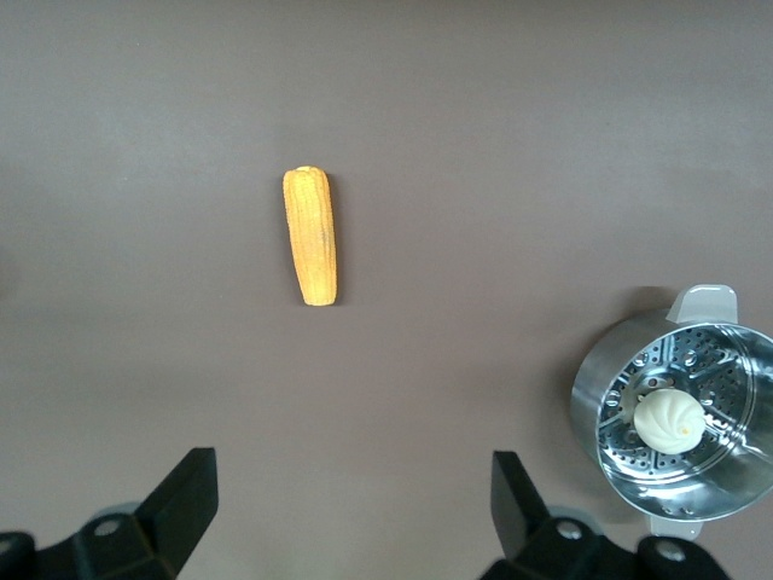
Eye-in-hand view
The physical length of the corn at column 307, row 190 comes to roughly one hundred fifty-two millimetres.
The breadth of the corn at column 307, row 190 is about forty-eight millimetres.
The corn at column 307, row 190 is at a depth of four hundred ninety-nine millimetres.
